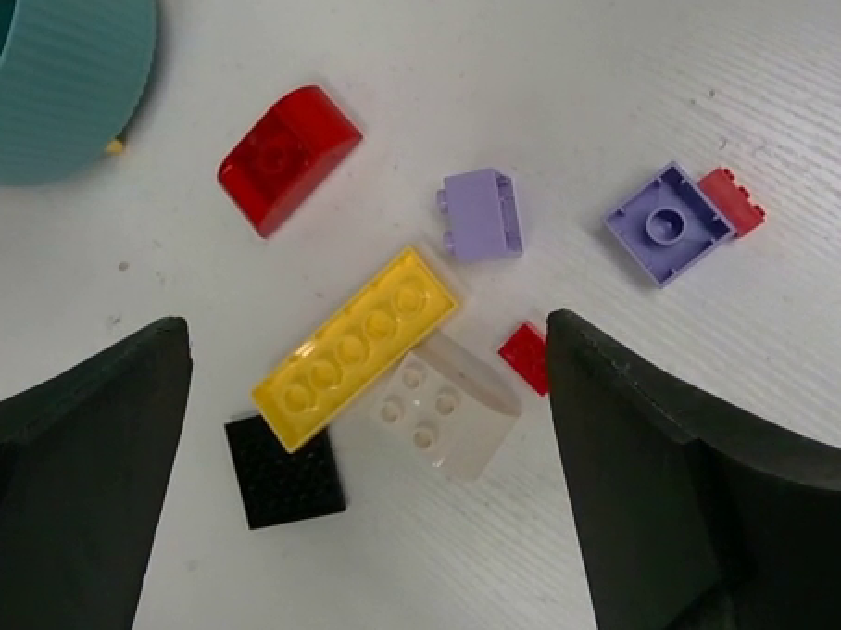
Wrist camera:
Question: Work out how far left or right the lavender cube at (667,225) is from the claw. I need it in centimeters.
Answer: Roughly 10.0 centimeters right.

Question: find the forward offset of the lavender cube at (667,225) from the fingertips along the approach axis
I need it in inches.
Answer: Approximately 3.2 inches.

